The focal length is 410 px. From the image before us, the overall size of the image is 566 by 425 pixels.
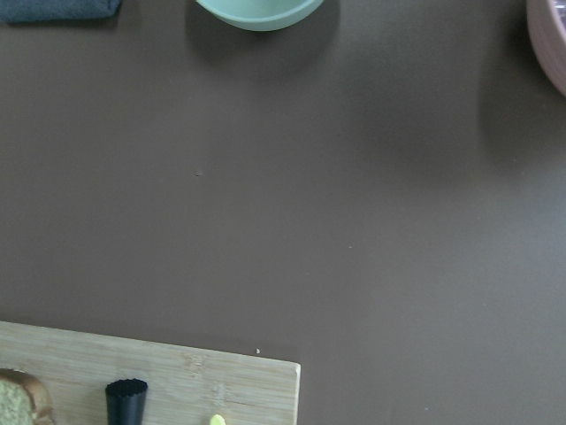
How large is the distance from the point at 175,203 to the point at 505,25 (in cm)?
31.3

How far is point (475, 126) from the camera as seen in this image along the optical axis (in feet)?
1.088

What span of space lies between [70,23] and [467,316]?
0.437m

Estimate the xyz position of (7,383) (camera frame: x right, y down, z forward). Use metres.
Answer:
(-0.241, 0.150, 0.354)

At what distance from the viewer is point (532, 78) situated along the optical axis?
32.7 cm

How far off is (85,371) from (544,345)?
38.4 cm

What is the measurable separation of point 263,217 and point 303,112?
97 millimetres

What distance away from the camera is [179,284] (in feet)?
1.183

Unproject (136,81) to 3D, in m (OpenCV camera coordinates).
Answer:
(-0.134, -0.117, 0.371)

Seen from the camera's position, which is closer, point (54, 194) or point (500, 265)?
point (500, 265)

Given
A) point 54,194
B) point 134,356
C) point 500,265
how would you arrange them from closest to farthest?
point 500,265, point 134,356, point 54,194

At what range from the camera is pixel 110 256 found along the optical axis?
37.0 cm

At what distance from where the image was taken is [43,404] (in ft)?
1.177

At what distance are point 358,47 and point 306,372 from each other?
10.93 inches

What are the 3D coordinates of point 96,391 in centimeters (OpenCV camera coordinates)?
(-16.5, 15.9, 35.9)

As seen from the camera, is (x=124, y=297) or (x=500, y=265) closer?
(x=500, y=265)

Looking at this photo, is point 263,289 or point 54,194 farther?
point 54,194

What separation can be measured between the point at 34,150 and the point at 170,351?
0.226 m

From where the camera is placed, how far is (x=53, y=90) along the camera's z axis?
382mm

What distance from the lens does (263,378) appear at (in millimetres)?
335

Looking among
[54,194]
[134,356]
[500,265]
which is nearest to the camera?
[500,265]

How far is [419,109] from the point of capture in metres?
0.338

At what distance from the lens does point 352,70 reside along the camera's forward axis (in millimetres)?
346
